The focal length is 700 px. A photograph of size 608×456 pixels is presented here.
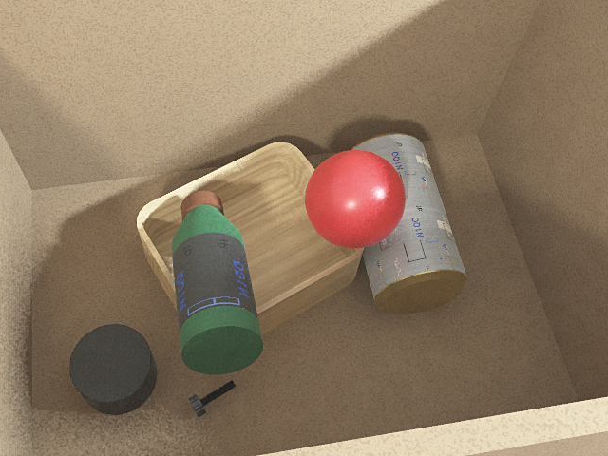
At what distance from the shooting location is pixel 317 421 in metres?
0.48

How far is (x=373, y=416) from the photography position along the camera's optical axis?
0.48m

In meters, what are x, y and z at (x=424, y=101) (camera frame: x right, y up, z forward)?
(0.094, 0.099, 0.552)

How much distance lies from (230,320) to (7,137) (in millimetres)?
226

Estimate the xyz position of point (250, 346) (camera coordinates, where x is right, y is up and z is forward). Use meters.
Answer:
(-0.032, -0.071, 0.418)

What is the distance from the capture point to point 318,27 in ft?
1.50

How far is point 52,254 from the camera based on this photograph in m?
0.53

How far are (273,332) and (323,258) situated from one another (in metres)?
0.07

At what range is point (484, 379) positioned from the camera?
1.650 feet

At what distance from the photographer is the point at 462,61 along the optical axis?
20.40 inches

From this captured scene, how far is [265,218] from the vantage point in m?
0.55

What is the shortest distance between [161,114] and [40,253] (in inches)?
5.64

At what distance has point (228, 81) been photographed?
19.17 inches

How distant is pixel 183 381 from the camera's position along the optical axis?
0.49 m

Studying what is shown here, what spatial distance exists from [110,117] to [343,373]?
9.73 inches

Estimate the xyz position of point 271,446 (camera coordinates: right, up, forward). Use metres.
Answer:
(-0.022, -0.147, 0.469)

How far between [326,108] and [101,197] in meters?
0.19

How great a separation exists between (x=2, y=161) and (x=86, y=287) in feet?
0.36
